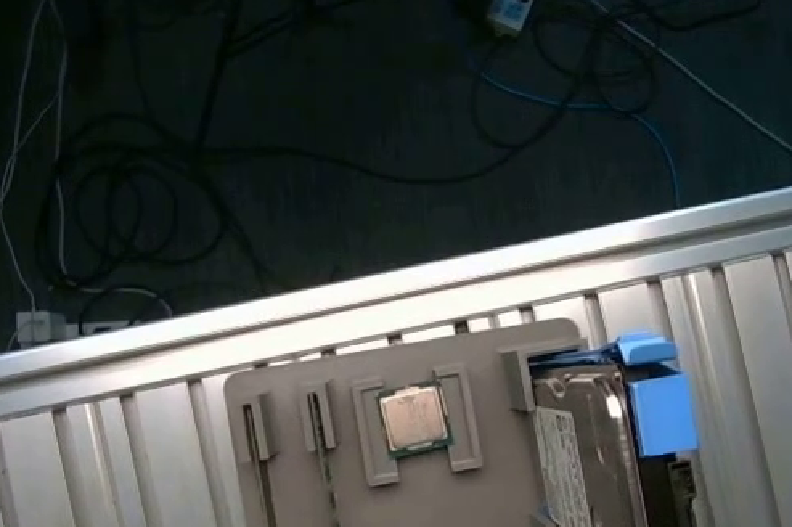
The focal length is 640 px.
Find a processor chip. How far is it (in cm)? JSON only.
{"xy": [415, 423], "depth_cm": 35.3}
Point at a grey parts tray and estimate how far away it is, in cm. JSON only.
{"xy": [426, 524], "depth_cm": 36.2}
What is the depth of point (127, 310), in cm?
119.3
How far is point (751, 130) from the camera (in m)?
1.242
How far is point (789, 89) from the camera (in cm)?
124.5
